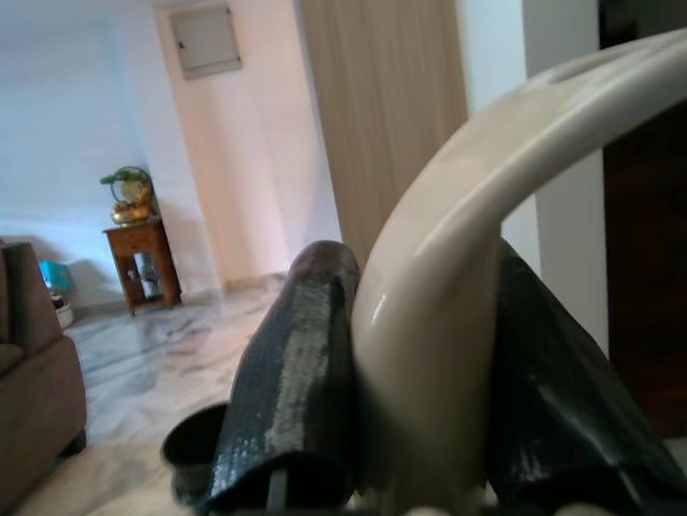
Input: Is point <592, 221> more distant from the camera than 37 centimetres?
Output: Yes.
Input: Point <587, 191> and point <639, 464>: which one is nearer to the camera?
Output: Point <639, 464>.
Input: Say which is nearer to the lens: point <515, 55> or point <628, 66>.
Output: Point <628, 66>.
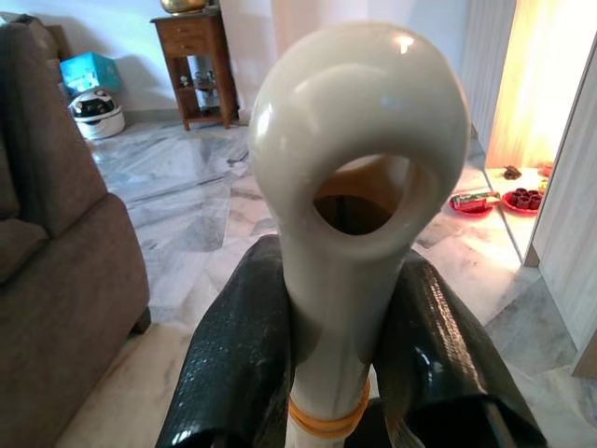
Input: Is point <566, 157> more distant from the camera than 70 centimetres?
Output: Yes.
Input: Point <549, 408> and point <251, 224>: which one is nearer to the camera?
Output: Point <549, 408>.
Input: Say which is nearer to the lens: point <60, 248> or point <511, 313>.
Output: Point <60, 248>.
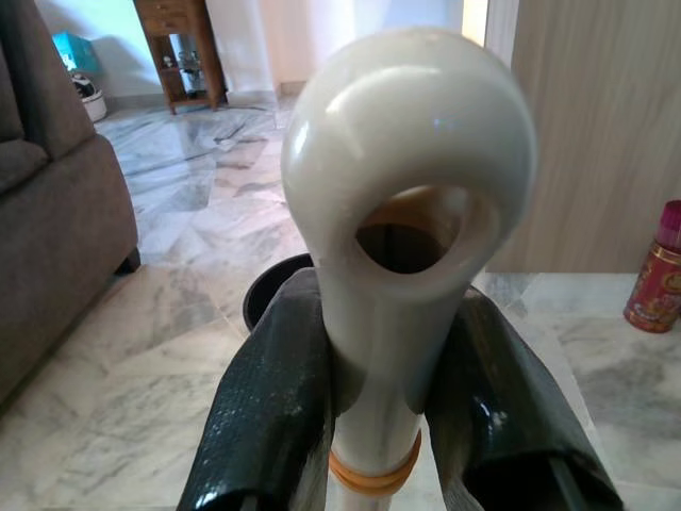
Input: Is point <617, 108> more distant from the camera than 60 centimetres?
Output: Yes.
Input: Say which is nearer to the lens: point <364, 379> or point <569, 368>.
Output: Point <364, 379>.
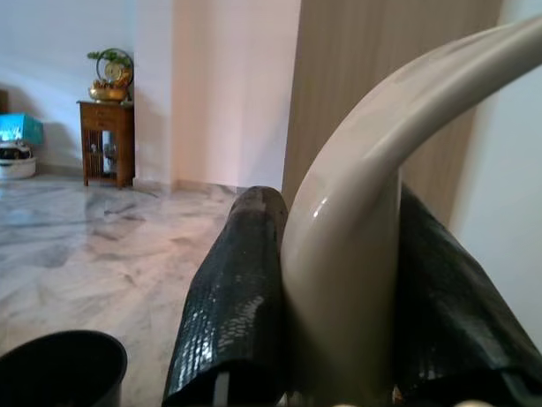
Input: Is point <443, 109> more distant from the camera than 7 centimetres?
Output: Yes.
Input: Say which is nearer to the lens: point <432, 25> or point <288, 258>.
Output: Point <288, 258>.
